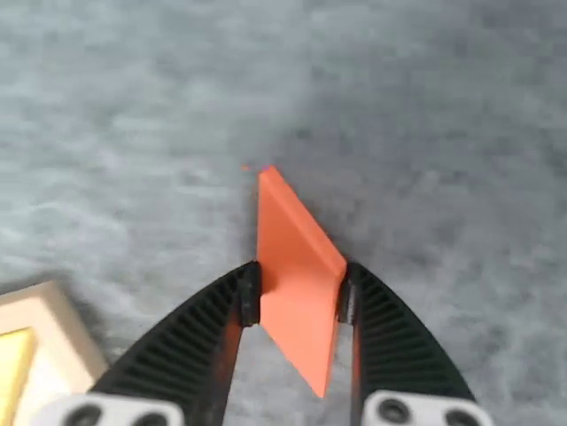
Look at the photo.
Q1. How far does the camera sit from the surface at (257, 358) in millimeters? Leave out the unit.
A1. 140

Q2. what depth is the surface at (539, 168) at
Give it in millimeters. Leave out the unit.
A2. 108

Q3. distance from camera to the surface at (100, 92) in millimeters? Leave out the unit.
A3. 109

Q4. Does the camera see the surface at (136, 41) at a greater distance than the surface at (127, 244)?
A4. No.

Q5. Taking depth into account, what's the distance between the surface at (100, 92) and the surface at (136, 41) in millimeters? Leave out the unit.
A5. 17

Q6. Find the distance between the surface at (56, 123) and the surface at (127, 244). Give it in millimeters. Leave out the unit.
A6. 40

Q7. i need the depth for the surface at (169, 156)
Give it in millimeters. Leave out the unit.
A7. 113

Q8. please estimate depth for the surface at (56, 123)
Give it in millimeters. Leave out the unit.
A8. 111

